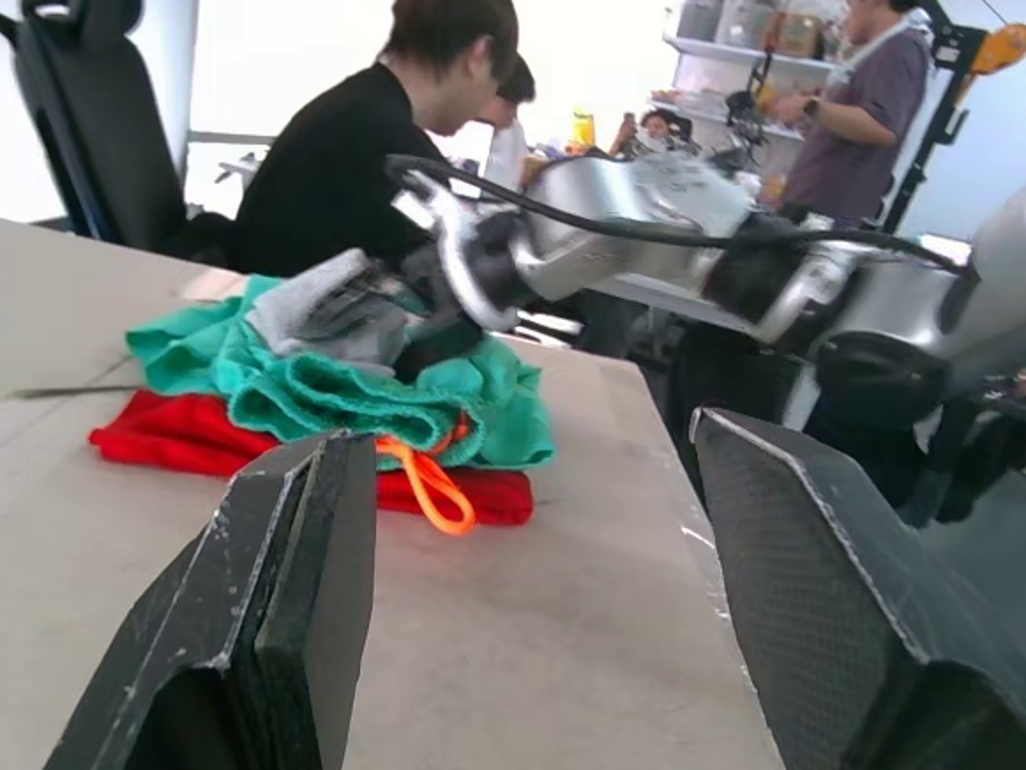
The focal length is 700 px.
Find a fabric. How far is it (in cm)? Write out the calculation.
Pixel: (200, 350)
Opposite edges: (147, 325), (549, 433)
Span in pixels = √((549 - 147)² + (433 - 325)²) = 416 px
Actual span ≈ 26.7 cm
Distance from the camera = focal length × actual span / span in pixels = 700 × 26.7 / 416 = 44.9 cm
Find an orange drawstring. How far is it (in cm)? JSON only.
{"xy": [422, 472], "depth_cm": 34.1}
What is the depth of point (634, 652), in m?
0.292
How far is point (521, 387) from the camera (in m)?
0.446
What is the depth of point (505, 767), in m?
0.228
